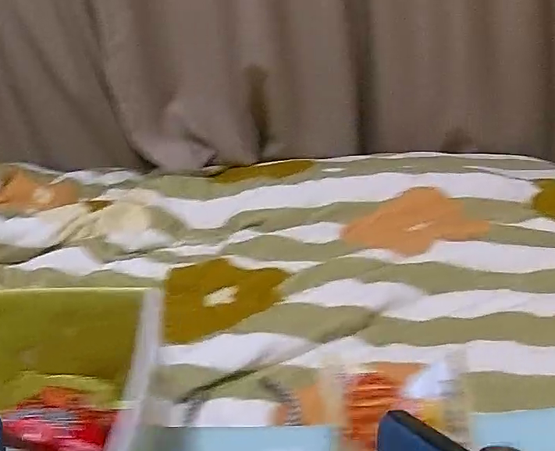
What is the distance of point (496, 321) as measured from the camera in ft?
2.730

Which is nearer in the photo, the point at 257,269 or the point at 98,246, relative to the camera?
the point at 257,269

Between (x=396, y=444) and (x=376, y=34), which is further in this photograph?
(x=376, y=34)

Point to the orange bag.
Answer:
[373,414]

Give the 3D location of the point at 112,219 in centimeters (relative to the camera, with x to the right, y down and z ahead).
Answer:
(-33.6, -1.5, 115.7)

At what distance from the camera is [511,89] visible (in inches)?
55.33

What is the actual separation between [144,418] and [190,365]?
1.518 feet

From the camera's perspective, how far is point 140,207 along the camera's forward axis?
1.196 m

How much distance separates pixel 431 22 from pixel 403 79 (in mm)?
168

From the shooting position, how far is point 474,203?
112.2 centimetres

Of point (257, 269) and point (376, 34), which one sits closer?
point (257, 269)

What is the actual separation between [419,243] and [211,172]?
1.889ft

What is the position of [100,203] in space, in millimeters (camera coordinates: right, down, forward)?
(-381, -52, 1218)

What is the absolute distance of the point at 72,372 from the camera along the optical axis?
0.452 m

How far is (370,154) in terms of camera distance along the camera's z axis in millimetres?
1442

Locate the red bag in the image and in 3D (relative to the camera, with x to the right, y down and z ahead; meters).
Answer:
(61,422), at (-0.139, 0.128, 0.345)

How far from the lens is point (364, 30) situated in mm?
1415

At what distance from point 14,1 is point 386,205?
41.11 inches

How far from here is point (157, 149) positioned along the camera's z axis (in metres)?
1.362
